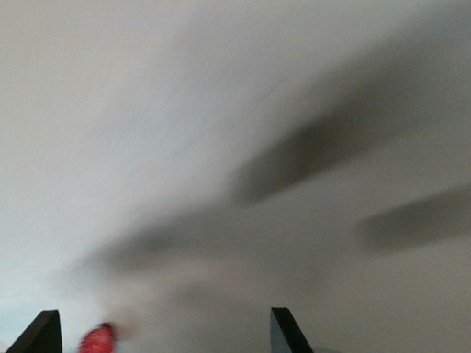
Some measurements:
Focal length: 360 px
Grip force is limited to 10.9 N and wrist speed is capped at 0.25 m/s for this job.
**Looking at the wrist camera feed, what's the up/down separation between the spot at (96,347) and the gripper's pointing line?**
9.7 cm down.

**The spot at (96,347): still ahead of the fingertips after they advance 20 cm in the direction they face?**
No.

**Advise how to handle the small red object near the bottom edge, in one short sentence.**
Close on it slowly and use a light grip, since it may be soft or slippery.

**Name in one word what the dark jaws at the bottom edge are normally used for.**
Grasping

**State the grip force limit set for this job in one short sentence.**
The grip force limit is 10.9 N.

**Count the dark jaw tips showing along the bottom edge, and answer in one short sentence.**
There are two dark jaw tips showing.

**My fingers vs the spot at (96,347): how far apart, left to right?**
6.8 cm to the left.

